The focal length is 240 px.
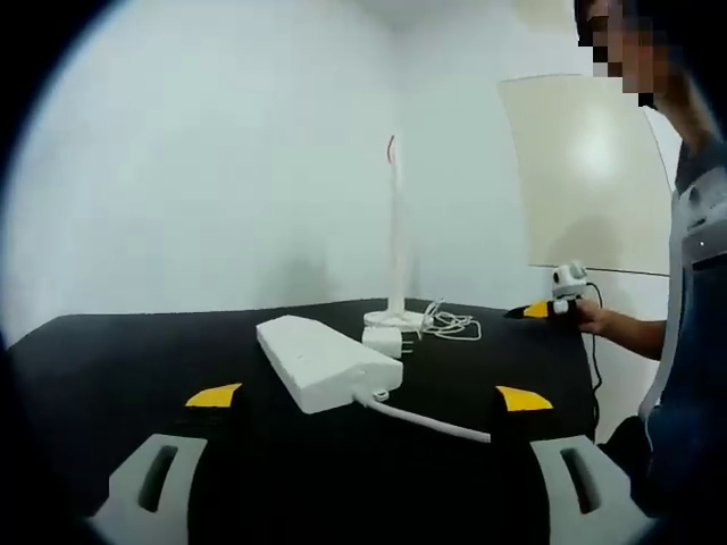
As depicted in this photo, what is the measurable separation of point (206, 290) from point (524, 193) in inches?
39.30

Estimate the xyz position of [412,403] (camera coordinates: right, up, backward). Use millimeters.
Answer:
(39, -112, -191)

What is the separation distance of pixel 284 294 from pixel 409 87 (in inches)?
46.11

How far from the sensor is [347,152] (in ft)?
2.566

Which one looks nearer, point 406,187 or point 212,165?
point 212,165

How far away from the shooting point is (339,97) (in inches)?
28.69

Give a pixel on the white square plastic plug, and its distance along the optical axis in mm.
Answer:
(383, 342), 293 mm

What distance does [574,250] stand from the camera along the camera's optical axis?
55.6cm

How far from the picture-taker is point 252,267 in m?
0.576

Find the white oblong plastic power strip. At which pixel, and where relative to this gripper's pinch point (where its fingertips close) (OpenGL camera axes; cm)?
(324, 363), offset (-3.6, -2.3, -6.9)

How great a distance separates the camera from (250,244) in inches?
22.39

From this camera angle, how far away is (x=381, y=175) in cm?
92.0

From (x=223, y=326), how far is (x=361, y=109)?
0.934 meters

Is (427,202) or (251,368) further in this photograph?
(427,202)

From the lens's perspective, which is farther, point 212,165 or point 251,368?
point 212,165

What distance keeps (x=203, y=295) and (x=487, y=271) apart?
2.849 feet

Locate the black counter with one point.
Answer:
[136, 352]

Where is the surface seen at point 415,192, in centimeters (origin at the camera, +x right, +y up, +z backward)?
(19.4, 36.3, -96.2)

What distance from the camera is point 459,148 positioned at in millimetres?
817

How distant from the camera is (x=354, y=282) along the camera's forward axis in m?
0.843
